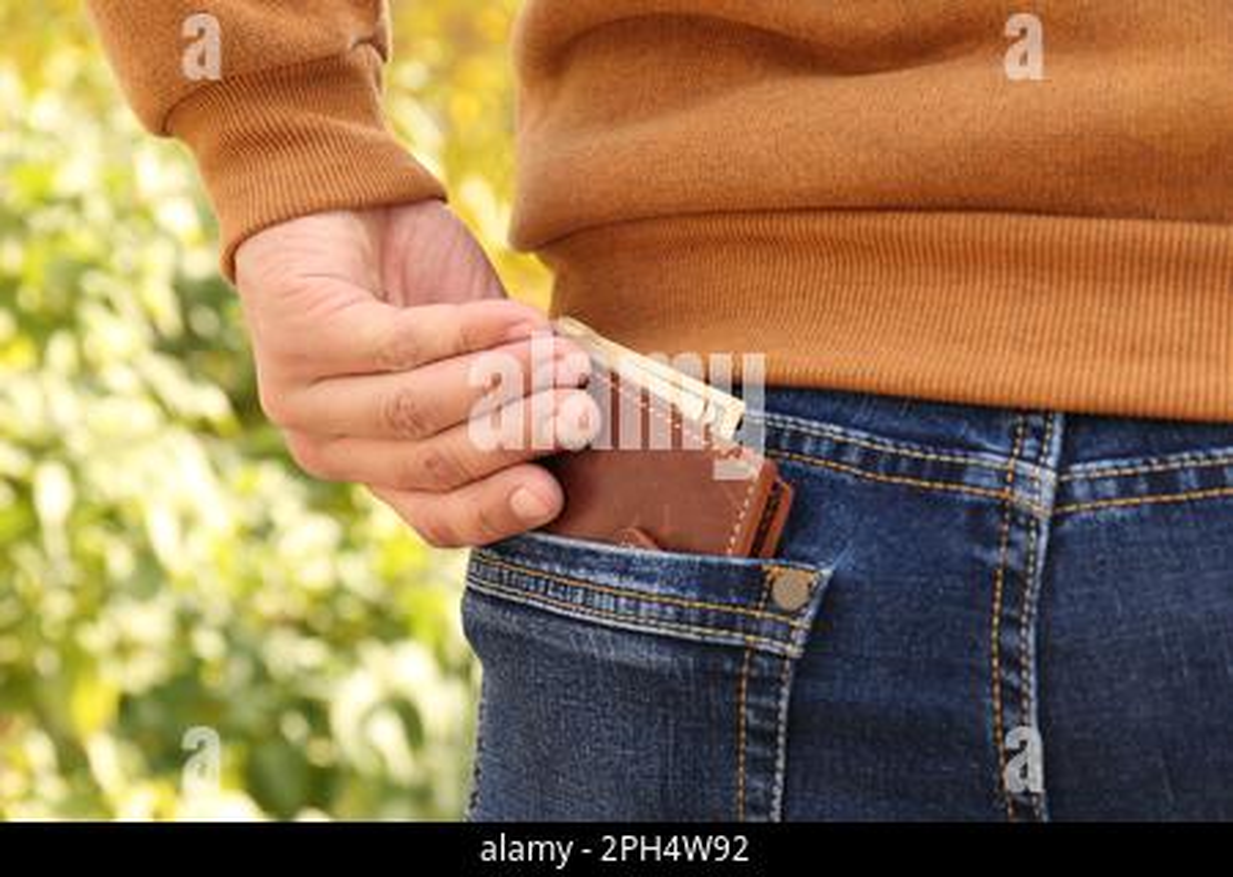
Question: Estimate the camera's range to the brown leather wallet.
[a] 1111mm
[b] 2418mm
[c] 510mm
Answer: a

